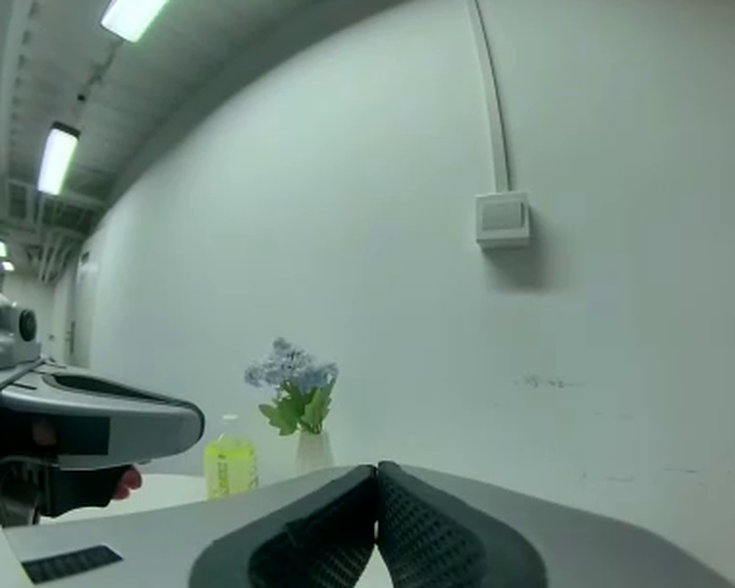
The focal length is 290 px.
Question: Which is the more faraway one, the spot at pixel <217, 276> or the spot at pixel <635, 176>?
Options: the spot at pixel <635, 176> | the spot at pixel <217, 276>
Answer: the spot at pixel <217, 276>

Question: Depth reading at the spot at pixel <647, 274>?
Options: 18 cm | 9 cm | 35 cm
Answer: 35 cm

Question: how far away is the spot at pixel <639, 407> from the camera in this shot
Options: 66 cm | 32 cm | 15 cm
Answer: 32 cm

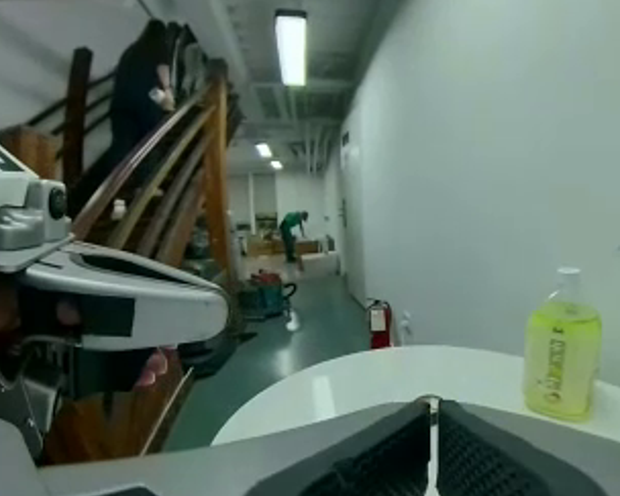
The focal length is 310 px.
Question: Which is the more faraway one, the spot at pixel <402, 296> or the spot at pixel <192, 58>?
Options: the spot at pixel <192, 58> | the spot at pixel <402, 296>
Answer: the spot at pixel <192, 58>

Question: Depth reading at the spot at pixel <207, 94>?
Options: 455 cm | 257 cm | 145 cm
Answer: 257 cm

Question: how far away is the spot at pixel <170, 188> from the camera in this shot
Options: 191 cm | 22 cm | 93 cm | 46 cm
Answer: 191 cm

